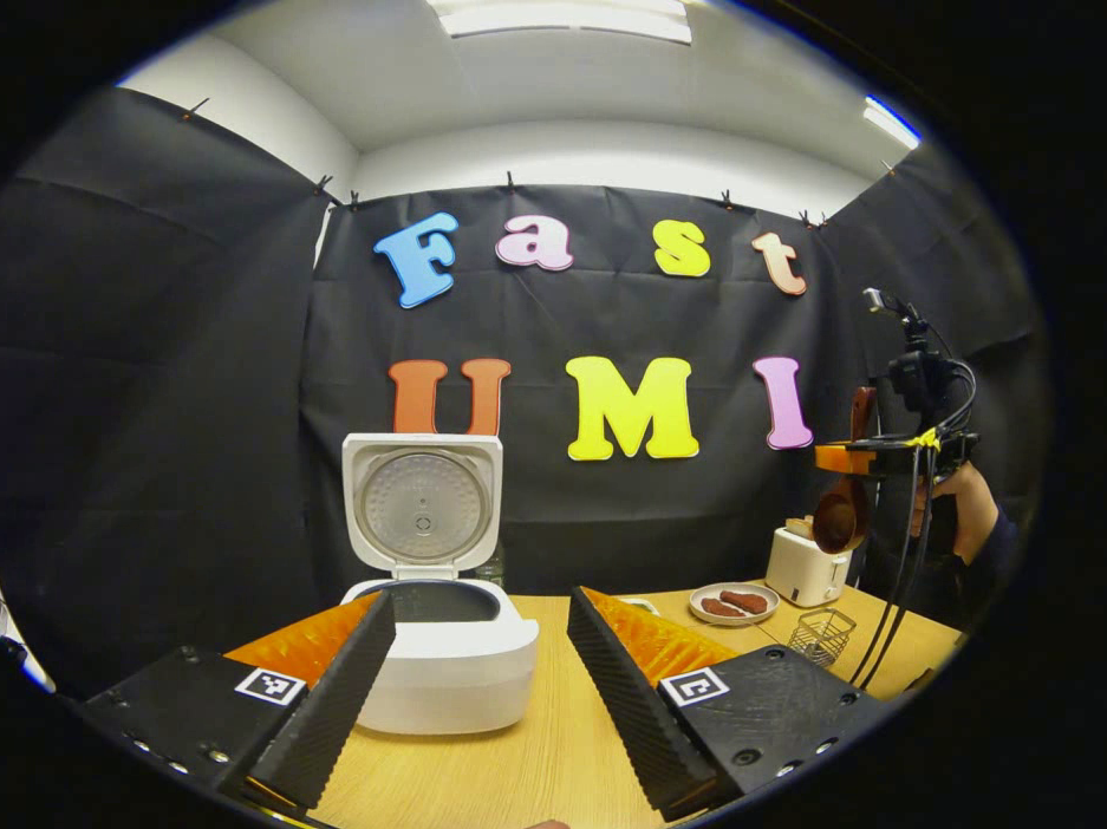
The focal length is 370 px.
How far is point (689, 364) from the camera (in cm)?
92.7
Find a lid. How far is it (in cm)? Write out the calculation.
Pixel: (422, 480)
Edges: (345, 506), (499, 506)
Size in the image = 499 - 345 = 154 px
True size ≈ 22.7 cm
Depth = focal length × true size / size in the image = 370 × 22.7 / 154 = 54.5 cm
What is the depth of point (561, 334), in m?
0.970
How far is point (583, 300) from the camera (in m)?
0.972
